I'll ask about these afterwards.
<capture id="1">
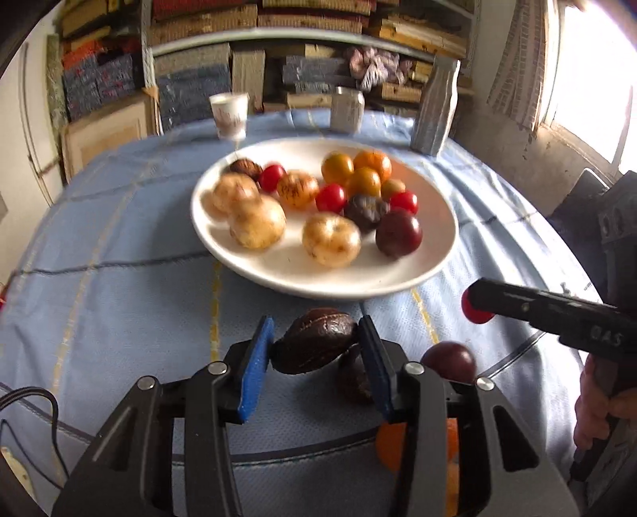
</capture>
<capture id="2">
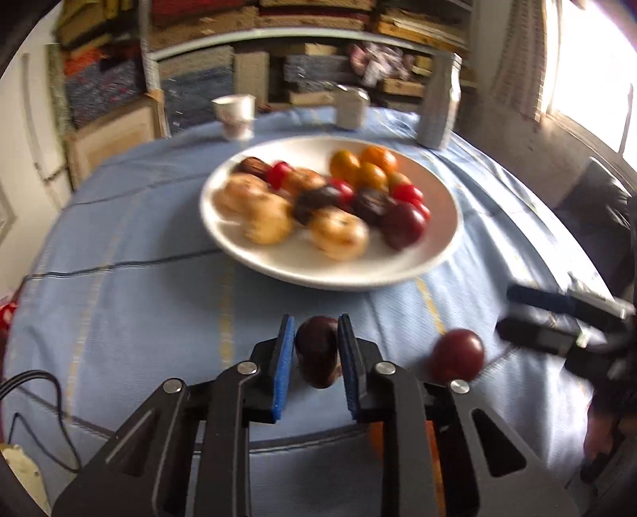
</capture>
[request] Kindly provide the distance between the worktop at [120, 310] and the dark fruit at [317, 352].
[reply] 0.183m
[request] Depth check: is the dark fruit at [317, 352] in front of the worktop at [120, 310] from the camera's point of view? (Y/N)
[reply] Y
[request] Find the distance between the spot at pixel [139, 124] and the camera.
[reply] 0.831m
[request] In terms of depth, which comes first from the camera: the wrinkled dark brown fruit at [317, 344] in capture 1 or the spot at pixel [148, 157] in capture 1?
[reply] the wrinkled dark brown fruit at [317, 344] in capture 1
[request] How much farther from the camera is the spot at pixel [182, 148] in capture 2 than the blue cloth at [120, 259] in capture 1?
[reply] 0.212m
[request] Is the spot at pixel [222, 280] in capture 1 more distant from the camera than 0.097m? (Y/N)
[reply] Y
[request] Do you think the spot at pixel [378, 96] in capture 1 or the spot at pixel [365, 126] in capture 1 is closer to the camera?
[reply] the spot at pixel [365, 126] in capture 1
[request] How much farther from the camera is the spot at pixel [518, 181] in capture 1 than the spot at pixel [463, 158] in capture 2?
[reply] 0.639m
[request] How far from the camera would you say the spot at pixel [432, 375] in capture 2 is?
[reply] 0.138m
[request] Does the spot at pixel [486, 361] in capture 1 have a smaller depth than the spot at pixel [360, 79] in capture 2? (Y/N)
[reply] Y
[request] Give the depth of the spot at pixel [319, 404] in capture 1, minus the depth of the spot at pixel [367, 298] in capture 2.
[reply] -0.054m
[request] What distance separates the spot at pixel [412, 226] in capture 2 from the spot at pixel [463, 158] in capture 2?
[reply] 0.354m
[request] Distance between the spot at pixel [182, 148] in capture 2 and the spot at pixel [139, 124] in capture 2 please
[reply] 0.863m
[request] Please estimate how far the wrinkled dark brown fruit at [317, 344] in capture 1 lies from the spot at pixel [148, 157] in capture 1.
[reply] 0.466m
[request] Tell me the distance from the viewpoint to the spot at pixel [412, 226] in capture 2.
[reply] 0.182m
